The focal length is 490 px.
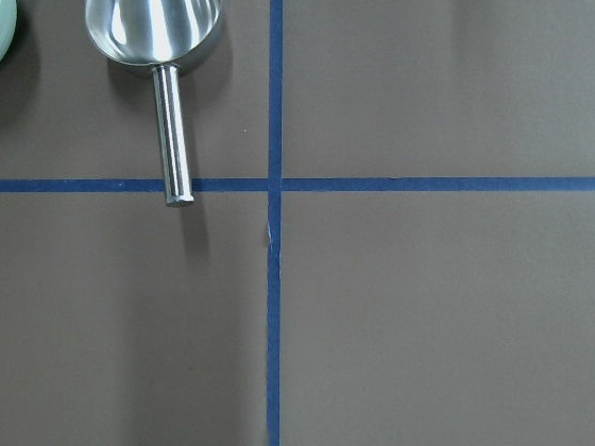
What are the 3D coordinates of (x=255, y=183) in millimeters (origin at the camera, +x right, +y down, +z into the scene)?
(-32, -30, 370)

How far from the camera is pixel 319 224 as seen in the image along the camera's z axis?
369 millimetres

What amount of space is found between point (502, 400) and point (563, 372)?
4.9 centimetres

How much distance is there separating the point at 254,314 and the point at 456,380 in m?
0.156

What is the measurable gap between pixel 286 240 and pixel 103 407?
187mm

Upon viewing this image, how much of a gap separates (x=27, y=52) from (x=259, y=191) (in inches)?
8.38

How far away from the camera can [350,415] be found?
36.4cm

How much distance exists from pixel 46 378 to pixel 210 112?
23.9 centimetres

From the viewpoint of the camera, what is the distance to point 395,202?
1.208 ft

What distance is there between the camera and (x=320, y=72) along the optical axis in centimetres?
37.2

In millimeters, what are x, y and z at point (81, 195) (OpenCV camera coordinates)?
(-166, -21, 373)

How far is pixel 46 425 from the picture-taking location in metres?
0.368

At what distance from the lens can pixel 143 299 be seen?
0.370m

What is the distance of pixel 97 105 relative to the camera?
37.5 cm

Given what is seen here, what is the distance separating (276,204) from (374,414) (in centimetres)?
17.1

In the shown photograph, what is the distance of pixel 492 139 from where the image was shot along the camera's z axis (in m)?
0.368

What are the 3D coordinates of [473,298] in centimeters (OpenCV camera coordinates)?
(12.9, 5.6, 36.5)

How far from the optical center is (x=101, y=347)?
0.369 meters
